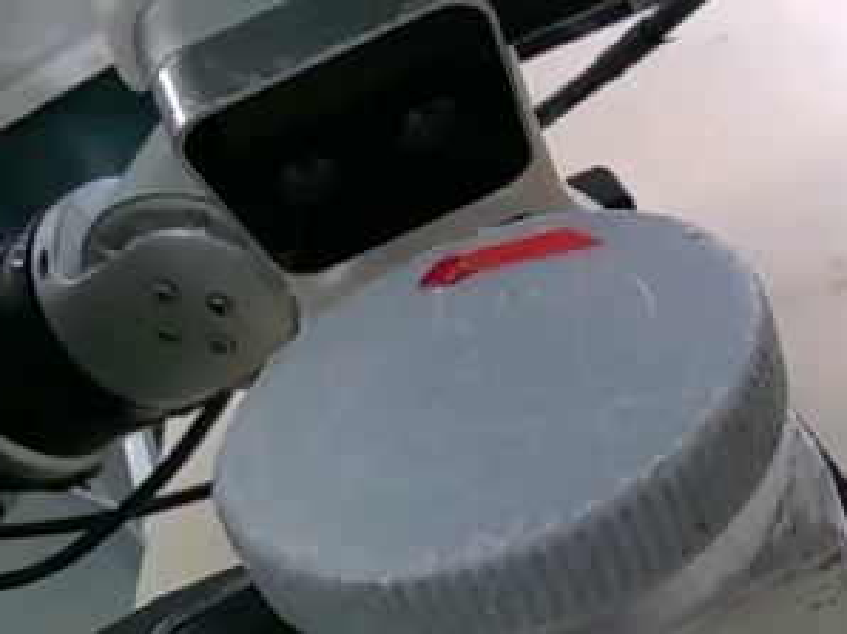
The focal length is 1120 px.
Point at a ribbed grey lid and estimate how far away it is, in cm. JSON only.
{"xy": [513, 433], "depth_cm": 8.1}
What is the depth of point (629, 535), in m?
0.074
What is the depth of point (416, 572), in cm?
7.4
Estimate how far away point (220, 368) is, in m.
0.263
